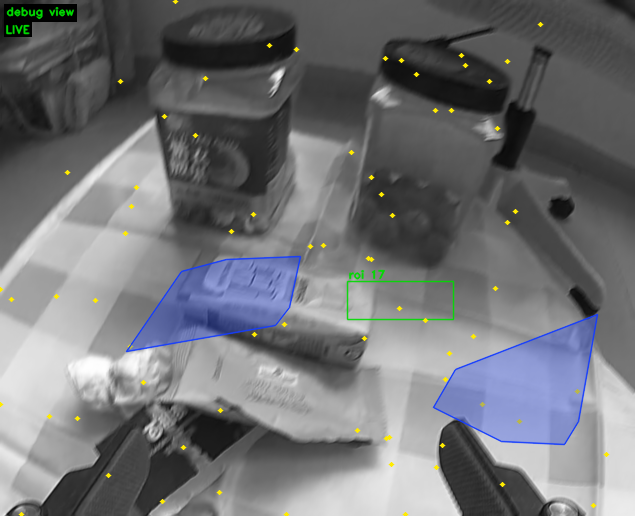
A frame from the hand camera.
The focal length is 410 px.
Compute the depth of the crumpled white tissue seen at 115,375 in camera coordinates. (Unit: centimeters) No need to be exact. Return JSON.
{"estimate_cm": 21}

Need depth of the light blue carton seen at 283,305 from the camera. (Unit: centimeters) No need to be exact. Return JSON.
{"estimate_cm": 24}

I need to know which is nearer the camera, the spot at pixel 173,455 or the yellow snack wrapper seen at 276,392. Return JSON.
{"estimate": "spot at pixel 173,455"}

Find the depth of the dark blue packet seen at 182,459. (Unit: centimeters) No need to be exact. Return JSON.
{"estimate_cm": 19}

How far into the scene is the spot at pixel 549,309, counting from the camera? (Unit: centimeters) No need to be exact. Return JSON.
{"estimate_cm": 31}

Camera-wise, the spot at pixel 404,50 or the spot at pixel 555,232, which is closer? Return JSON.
{"estimate": "spot at pixel 404,50"}

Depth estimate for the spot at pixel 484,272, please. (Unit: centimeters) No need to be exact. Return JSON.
{"estimate_cm": 34}

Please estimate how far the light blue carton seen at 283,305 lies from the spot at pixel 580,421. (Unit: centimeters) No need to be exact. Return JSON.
{"estimate_cm": 23}

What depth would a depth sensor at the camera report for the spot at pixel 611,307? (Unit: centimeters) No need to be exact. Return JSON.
{"estimate_cm": 70}

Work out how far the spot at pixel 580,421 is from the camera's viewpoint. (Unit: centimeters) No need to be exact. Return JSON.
{"estimate_cm": 24}

